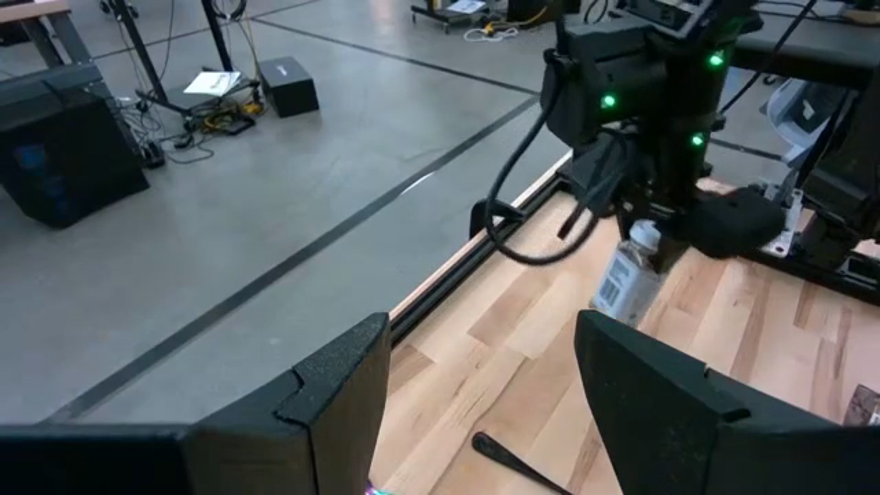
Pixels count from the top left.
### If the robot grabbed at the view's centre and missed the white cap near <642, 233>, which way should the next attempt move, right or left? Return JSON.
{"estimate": "right"}

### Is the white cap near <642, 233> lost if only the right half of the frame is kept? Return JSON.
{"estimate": "no"}

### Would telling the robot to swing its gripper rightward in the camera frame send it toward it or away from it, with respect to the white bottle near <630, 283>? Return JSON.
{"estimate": "toward it"}

